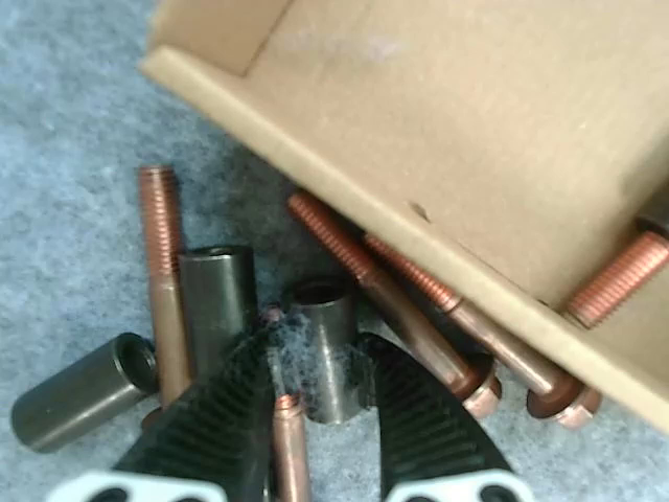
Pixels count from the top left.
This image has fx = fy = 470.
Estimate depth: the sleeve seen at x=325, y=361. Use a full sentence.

The camera is separated from the sleeve seen at x=325, y=361 by 4.2 inches.

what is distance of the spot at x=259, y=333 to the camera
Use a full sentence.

From where the picture was taken, the spot at x=259, y=333 is about 4.3 inches away.

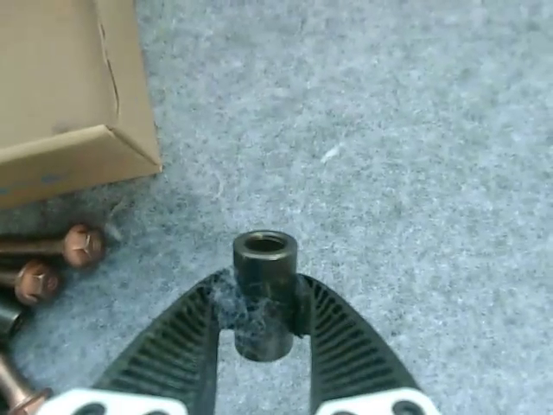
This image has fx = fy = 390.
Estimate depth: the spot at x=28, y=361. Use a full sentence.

The camera is separated from the spot at x=28, y=361 by 6.9 inches.

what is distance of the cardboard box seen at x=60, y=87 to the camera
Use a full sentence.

From where the picture was taken, the cardboard box seen at x=60, y=87 is about 7.5 inches away.

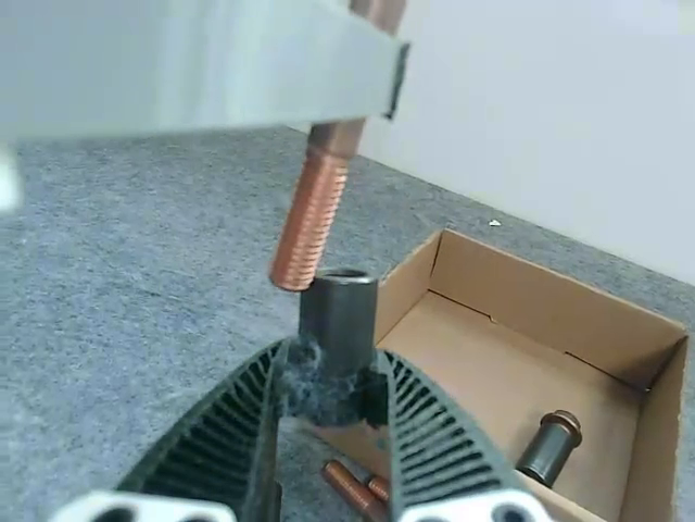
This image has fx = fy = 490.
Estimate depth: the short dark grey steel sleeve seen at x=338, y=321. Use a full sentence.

The camera is separated from the short dark grey steel sleeve seen at x=338, y=321 by 4.2 inches.

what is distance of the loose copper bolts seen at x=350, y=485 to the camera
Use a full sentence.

From where the picture was taken, the loose copper bolts seen at x=350, y=485 is about 8.7 inches away.

